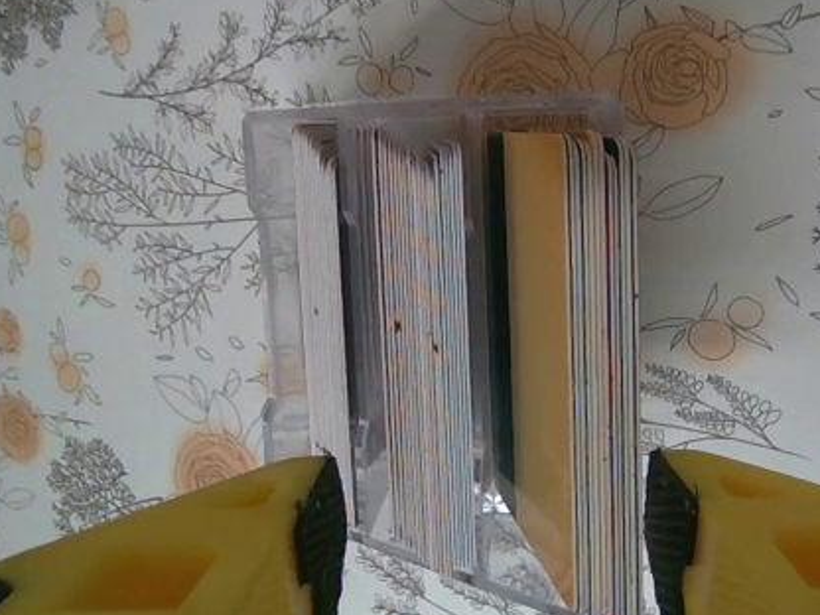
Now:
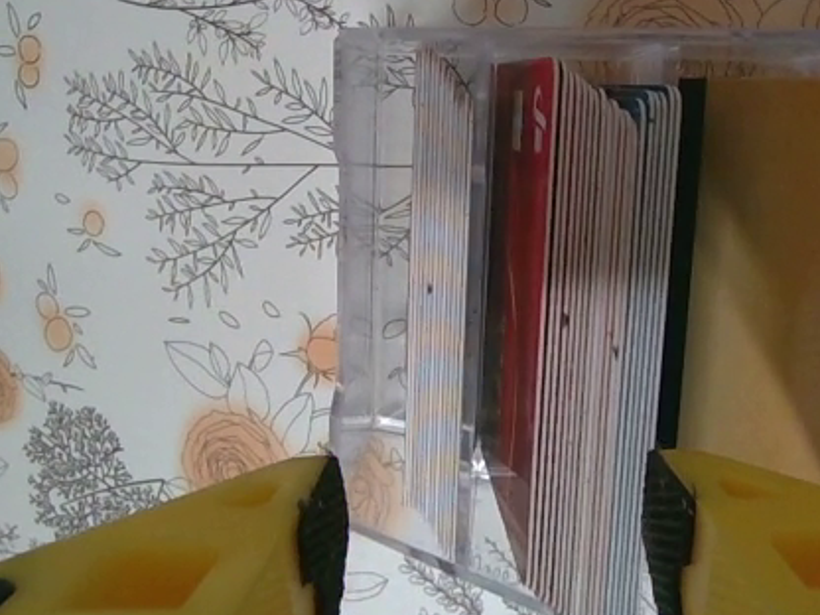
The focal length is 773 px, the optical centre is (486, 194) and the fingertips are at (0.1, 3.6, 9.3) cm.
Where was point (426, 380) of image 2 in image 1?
[321, 387]
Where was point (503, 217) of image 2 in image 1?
[364, 250]
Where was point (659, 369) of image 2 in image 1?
[468, 359]
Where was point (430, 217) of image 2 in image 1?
[312, 257]
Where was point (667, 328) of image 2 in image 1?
[471, 326]
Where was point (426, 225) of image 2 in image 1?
[310, 263]
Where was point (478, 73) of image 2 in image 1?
[339, 140]
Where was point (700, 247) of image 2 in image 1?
[511, 260]
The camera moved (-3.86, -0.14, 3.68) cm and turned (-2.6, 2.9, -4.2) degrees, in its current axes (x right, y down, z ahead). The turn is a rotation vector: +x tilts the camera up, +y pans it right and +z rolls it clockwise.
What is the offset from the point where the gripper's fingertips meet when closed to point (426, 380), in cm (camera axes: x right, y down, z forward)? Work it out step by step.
Same point in image 1: (321, 387)
Lens distortion: small
With the camera's turn undone = (321, 387) rotated by (2.6, -2.9, 4.2) degrees = (269, 338)
Parallax in x = 269 − 426 = -157 px
Pixels from centre = 269 − 486 = -217 px
Depth = (focal length × move right − pixels from centre × move ahead) ÷ parallax = (773 × (-3.86) − (-217) × 3.68) ÷ (-157) = (-2983.78 − (-798.56)) ÷ (-157) = -2185.22 ÷ (-157) = 13.9 cm
Right of the camera = (x − centre x) × depth ÷ focal length = (426 − 486) × 13.9 ÷ 773 = -1.1 cm
Down from the camera = (y − centre y) × depth ÷ focal length = (380 − 194) × 13.9 ÷ 773 = 3.3 cm
From the fingertips = (right, down, depth) − fingertips = (-1.1, 3.3, 13.9) − (0.1, 3.6, 9.3) = (-1.2, -0.3, 4.6) cm
Would the fingertips close on that exact spot? no
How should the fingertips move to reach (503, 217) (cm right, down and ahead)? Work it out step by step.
Same point in image 1: (364, 250)
Lens distortion: small
With the camera's turn undone = (364, 250) rotated by (2.6, -2.9, 4.2) degrees = (321, 205)
Parallax in x = 321 − 503 = -182 px
Pixels from centre = 321 − 486 = -165 px
Depth = (focal length × move right − pixels from centre × move ahead) ÷ parallax = (773 × (-3.86) − (-165) × 3.68) ÷ (-182) = (-2983.78 − (-607.2)) ÷ (-182) = -2376.58 ÷ (-182) = 13.1 cm
Right of the camera = (x − centre x) × depth ÷ focal length = (503 − 486) × 13.1 ÷ 773 = 0.3 cm
Down from the camera = (y − centre y) × depth ÷ focal length = (217 − 194) × 13.1 ÷ 773 = 0.4 cm
From the fingertips = (right, down, depth) − fingertips = (0.3, 0.4, 13.1) − (0.1, 3.6, 9.3) = (0.2, -3.2, 3.8) cm
Would the fingertips close on that exact spot? no
